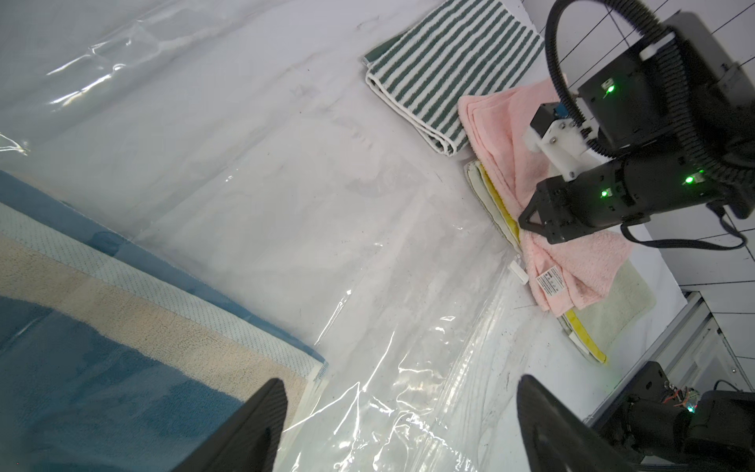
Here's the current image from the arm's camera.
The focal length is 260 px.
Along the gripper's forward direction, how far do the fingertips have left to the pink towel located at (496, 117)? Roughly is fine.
Close to 36 cm.
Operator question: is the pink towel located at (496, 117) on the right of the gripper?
yes
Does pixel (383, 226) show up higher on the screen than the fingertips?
Yes.
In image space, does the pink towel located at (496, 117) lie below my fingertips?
No.
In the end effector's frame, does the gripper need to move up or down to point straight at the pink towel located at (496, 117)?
It's up in the gripper's frame.
